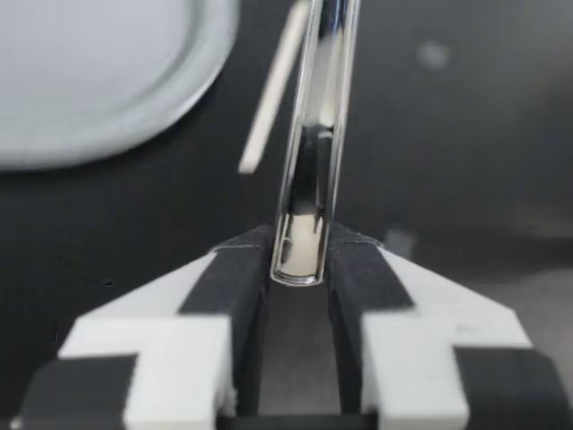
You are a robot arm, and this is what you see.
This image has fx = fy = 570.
Prompt: Find a plate. Give the pixel, then the depth in m. Not visible? Then just say 'skip'.
Response: [89, 80], 0.313 m

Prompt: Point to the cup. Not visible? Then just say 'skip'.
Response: skip

Prompt: Who's closer to the camera, pixel [355, 94] or pixel [318, 295]?
Response: pixel [318, 295]

